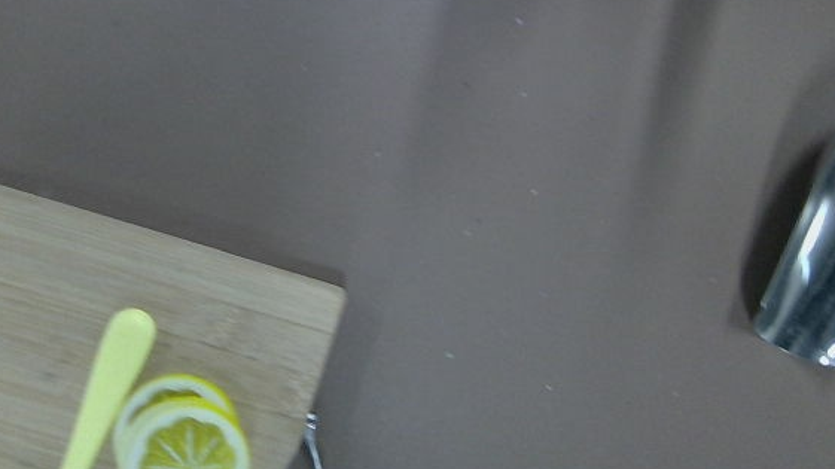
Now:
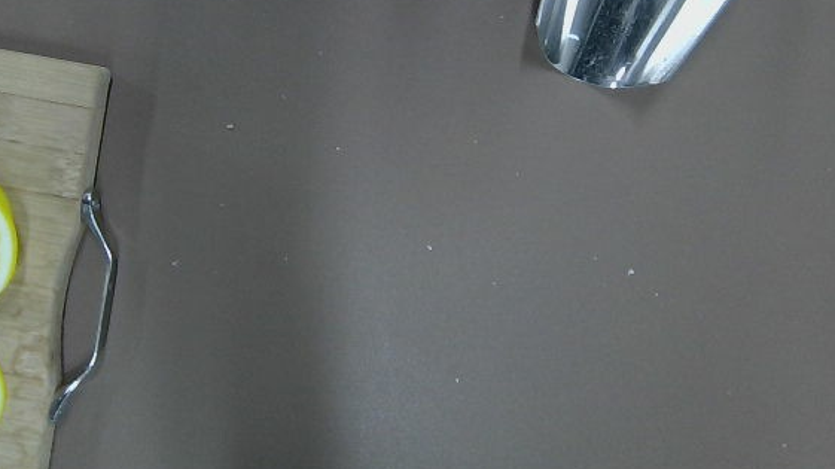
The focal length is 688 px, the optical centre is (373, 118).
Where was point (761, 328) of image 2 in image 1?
out of view
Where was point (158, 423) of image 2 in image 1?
out of view
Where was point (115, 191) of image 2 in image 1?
[330, 407]
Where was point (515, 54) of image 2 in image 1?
[722, 316]
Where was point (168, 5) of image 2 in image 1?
[407, 232]
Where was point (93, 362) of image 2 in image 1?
out of view
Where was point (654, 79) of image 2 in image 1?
out of view
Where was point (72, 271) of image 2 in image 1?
out of view
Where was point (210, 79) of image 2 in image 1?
[437, 308]
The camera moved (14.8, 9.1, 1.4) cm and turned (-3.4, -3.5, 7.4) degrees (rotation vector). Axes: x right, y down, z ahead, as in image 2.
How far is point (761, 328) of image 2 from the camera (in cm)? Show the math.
Same point in image 1: out of view, so can't triangulate
Depth ~ 35.3 cm
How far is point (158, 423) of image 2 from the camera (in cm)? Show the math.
Same point in image 1: out of view, so can't triangulate
Depth ~ 35.2 cm
